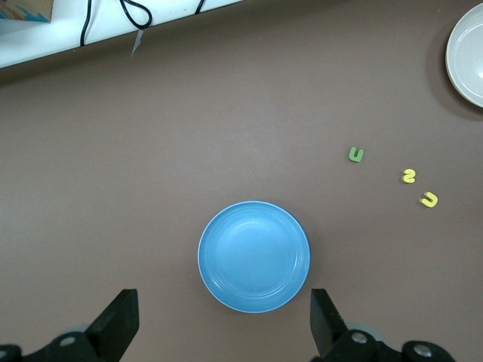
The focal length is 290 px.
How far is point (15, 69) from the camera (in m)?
0.568
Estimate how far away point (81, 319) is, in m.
0.551
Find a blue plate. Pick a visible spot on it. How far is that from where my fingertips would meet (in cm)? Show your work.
Where the fingertips would meet: at (225, 294), depth ≈ 16.4 cm
Blue plate: at (253, 253), depth ≈ 53.3 cm
Forward = object depth - fingertip depth = 53.3 - 16.4 = 36.9 cm
Right of the fingertips ≈ 2.9 cm
Down from the fingertips ≈ 6.3 cm
Straight-line distance = sqrt(forward^2 + right^2 + down^2) = sqrt(36.9^2 + 2.9^2 + 6.3^2) = 37.5 cm
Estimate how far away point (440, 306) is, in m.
0.522
